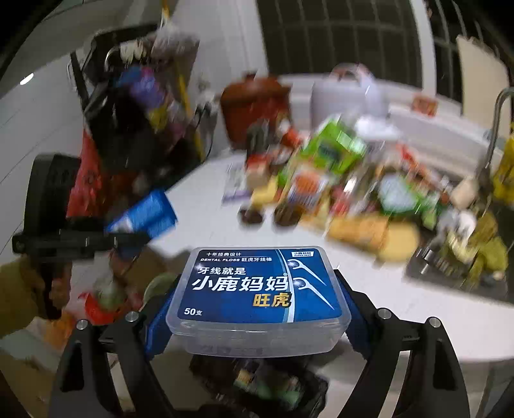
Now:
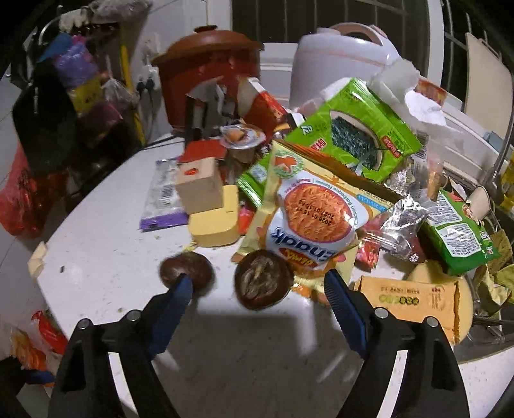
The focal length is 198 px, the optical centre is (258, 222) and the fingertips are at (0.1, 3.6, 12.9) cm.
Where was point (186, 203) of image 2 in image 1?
[250, 185]
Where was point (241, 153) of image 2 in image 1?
[279, 160]
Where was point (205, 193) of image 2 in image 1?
[261, 179]
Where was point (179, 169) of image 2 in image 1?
[246, 168]
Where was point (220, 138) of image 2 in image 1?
[268, 152]
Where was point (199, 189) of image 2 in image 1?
[258, 178]
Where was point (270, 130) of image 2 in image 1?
[293, 148]
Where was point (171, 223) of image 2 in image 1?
[241, 196]
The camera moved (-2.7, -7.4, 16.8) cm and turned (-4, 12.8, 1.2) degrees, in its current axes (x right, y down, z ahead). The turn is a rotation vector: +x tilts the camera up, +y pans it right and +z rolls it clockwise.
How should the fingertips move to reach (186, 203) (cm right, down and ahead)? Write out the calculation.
Same point in image 1: (250, 185)
Lens distortion: too large to triangulate
Depth: about 16.3 cm
Right of the camera: about -6.3 cm
Down from the camera: about -1.7 cm
From the fingertips = (right, down, depth) - fingertips = (-6.3, -1.7, 16.3) - (0.1, 3.6, 12.9) = (-6.4, -5.3, 3.4) cm
If I closed now, would that point be between the fingertips? no
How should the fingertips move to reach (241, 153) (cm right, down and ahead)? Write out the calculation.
Same point in image 1: (279, 160)
Lens distortion: small
With the camera's turn undone = (279, 160) rotated by (4, -12.8, -1.2) degrees = (233, 144)
Disparity in y = 144 - 153 = -9 px, too small to triangulate
Depth: about 18.1 cm
Right of the camera: about -1.7 cm
Down from the camera: about -6.7 cm
From the fingertips = (right, down, depth) - fingertips = (-1.7, -6.7, 18.1) - (0.1, 3.6, 12.9) = (-1.8, -10.3, 5.2) cm
If I closed now, would that point be between the fingertips? no
